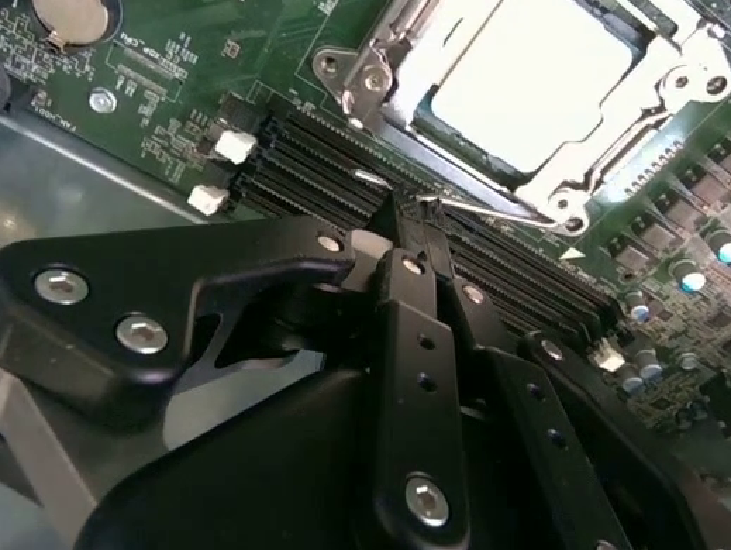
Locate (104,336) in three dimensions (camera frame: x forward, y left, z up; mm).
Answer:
(68, 31, -7)

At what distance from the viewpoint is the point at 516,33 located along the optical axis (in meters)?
0.141

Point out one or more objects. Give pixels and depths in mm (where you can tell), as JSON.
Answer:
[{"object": "thin wire locking lever", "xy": [492, 210]}, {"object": "cpu cover", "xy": [379, 55], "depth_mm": 148}]

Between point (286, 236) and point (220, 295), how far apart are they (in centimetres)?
2.1

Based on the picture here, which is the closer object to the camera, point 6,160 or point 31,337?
point 31,337

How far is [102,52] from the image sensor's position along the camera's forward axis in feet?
0.515

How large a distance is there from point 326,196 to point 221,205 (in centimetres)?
3.3

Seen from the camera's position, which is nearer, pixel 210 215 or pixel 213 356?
pixel 213 356

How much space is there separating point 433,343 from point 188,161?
0.384ft

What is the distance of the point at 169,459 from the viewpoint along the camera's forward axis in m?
0.063

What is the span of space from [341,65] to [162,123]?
2.30 inches

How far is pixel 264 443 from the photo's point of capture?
69 millimetres

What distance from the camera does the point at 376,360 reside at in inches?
3.46

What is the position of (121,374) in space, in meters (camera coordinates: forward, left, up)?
(0.065, 0.028, -0.011)

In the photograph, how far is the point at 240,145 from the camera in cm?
15.3

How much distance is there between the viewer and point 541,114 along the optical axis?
0.154m

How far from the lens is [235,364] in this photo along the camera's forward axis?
10.3 cm

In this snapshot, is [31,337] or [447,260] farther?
[447,260]
